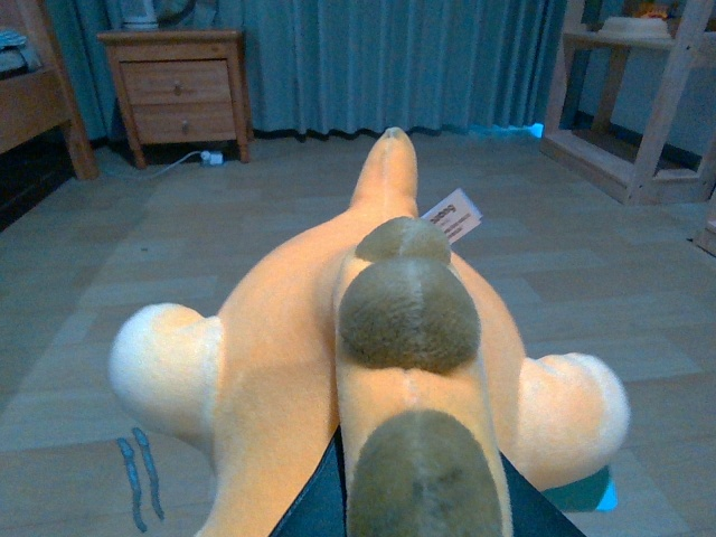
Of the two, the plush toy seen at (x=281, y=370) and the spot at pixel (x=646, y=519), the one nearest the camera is the plush toy seen at (x=281, y=370).
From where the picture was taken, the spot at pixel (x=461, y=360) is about 7.1 centimeters away.
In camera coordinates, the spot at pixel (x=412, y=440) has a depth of 6.2 centimeters.
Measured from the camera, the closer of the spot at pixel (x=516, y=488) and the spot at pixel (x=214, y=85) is the spot at pixel (x=516, y=488).
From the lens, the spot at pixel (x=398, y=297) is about 7.1 centimeters away.
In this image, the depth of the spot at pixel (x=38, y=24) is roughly 152.9 centimeters.
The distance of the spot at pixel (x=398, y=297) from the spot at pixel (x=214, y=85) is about 189.0 centimeters.
